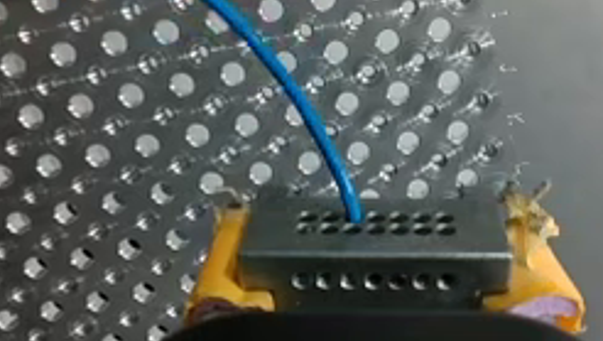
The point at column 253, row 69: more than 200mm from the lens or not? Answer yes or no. yes
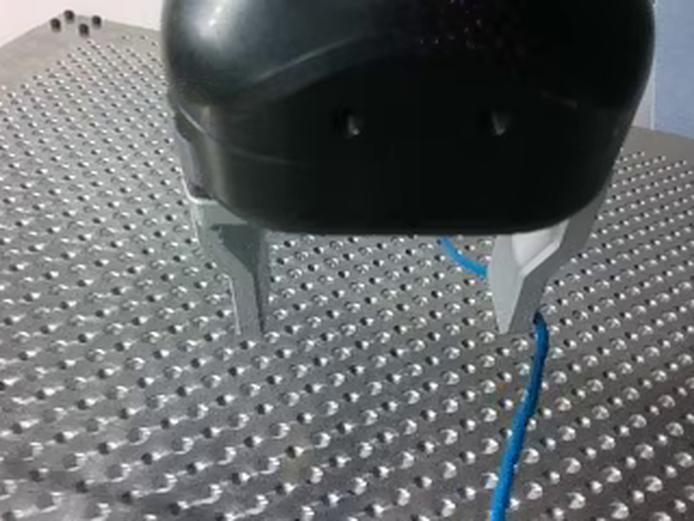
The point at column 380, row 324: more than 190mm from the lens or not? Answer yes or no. yes
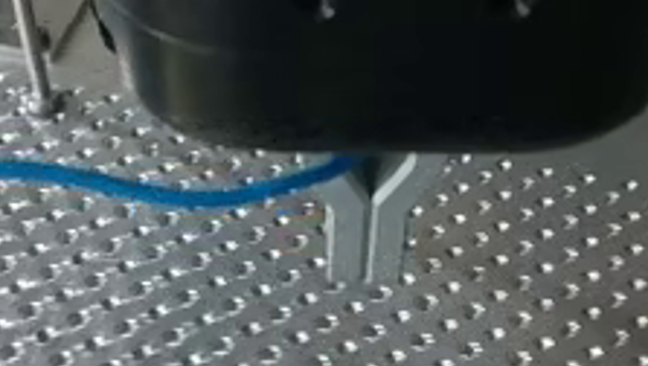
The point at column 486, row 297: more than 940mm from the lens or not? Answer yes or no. no
